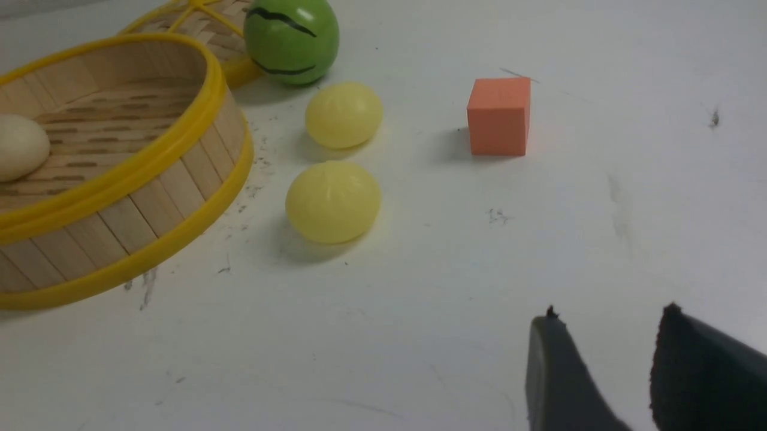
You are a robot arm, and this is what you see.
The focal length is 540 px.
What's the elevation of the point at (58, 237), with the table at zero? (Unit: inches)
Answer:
1.8 inches
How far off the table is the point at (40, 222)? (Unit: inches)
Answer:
2.3 inches
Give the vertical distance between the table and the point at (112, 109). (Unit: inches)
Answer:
1.1 inches
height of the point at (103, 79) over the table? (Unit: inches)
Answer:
1.5 inches
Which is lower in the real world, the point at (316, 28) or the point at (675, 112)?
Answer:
The point at (675, 112)
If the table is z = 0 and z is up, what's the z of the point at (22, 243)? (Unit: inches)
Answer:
1.9 inches
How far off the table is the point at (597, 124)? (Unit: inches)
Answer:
0.0 inches
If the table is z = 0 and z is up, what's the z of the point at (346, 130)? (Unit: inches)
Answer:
0.8 inches
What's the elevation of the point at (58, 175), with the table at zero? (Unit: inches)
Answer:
1.1 inches
